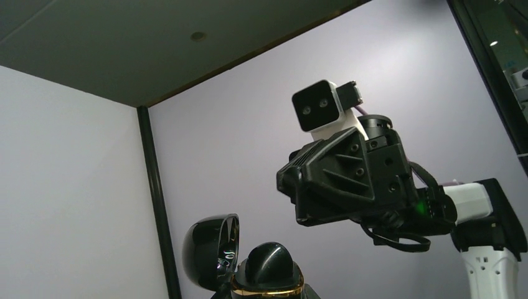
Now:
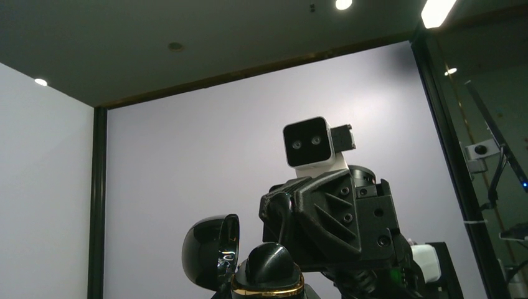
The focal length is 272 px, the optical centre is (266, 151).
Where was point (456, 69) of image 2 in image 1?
out of view
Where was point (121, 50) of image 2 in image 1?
[149, 50]
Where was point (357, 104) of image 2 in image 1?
[383, 54]
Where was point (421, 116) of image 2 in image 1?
[456, 52]
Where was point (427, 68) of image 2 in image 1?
[458, 0]
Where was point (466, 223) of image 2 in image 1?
[520, 156]
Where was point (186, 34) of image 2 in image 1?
[205, 21]
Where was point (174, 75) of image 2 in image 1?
[201, 64]
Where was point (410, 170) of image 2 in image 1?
[449, 111]
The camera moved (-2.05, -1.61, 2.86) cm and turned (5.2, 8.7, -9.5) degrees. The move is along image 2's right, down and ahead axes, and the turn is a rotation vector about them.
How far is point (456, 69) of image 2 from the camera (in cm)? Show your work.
Same point in image 1: out of view, so can't triangulate
Estimated depth ≈ 252.1 cm
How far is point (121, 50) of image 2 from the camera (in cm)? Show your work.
Same point in image 1: (149, 50)
Lens distortion: small
Without the rotation = (149, 50) rotated by (-5.2, -8.7, 9.5) degrees = (119, 49)
Disparity in x = 119 - 121 = -2 px, too small to triangulate
Estimated depth ≈ 216.4 cm
